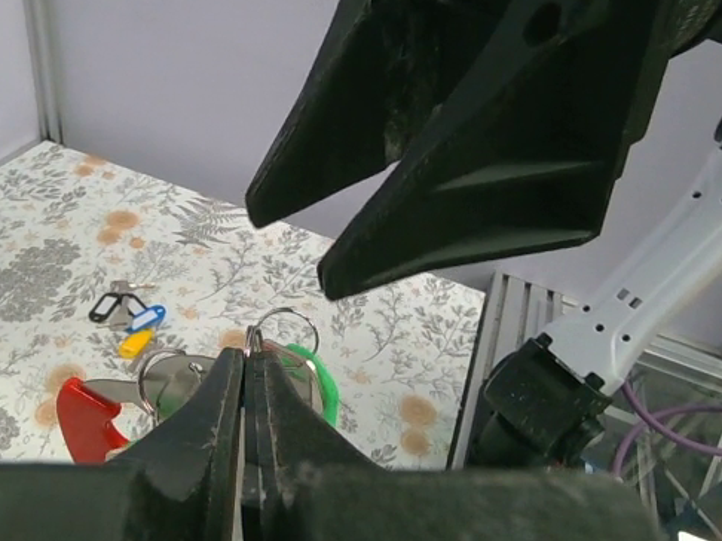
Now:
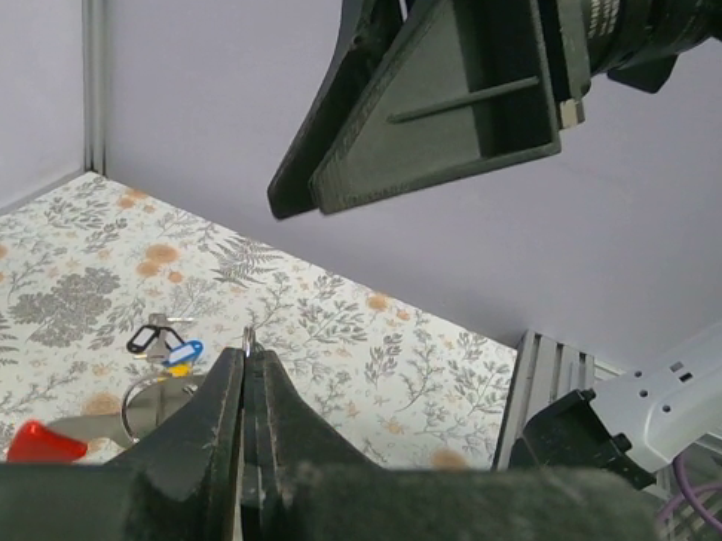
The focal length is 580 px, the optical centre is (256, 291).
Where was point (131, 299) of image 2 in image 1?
[92, 268]
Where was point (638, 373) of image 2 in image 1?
[586, 308]
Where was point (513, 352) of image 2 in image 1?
[481, 295]
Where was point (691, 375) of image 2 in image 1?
[640, 300]
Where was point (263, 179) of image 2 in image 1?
[222, 136]
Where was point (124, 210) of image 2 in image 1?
[82, 178]
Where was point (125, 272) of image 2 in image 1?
[85, 241]
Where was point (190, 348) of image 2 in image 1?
[153, 313]
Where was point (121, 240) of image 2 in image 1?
[80, 208]
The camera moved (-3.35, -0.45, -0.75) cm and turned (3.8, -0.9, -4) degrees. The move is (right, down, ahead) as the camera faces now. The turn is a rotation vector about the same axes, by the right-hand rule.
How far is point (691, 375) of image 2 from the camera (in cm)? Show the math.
Same point in image 1: (640, 300)
Lens distortion: too large to triangulate
Depth by eye: about 41.7 cm
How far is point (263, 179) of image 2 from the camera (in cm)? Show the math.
Same point in image 1: (222, 136)
Lens distortion: small
With the camera's turn undone = (222, 136) rotated by (-3.8, 0.9, 4) degrees = (241, 175)
Shift in x = 241 - 263 = -22 px
Pixels from centre = 241 - 256 = -15 px
Depth = (focal length * move right - pixels from centre * move ahead) / shift = (580 * (-3.35) - (-15) * (-0.75)) / (-22) = (-1943 - 11.25) / (-22) = -1954.25 / (-22) = 88.8 cm
